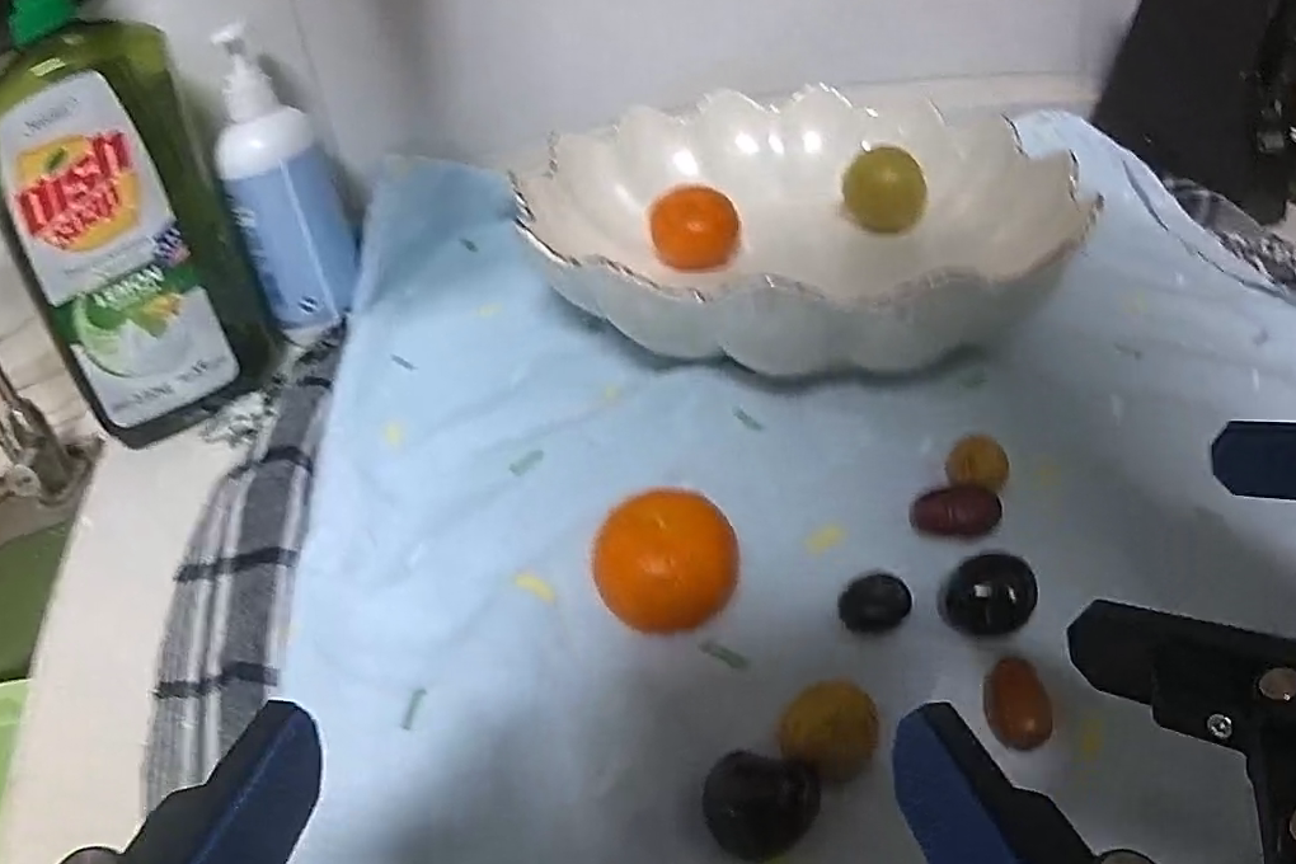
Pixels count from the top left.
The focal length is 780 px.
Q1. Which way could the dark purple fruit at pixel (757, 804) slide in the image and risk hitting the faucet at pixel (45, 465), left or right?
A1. left

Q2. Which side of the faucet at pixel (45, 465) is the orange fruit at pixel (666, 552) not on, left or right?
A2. left

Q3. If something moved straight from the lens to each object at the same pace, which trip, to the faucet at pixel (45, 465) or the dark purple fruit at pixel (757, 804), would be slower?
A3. the faucet

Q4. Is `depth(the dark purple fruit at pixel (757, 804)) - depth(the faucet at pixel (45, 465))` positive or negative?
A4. negative

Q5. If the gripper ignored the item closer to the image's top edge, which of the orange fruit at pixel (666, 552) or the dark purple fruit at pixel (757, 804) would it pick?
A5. the dark purple fruit

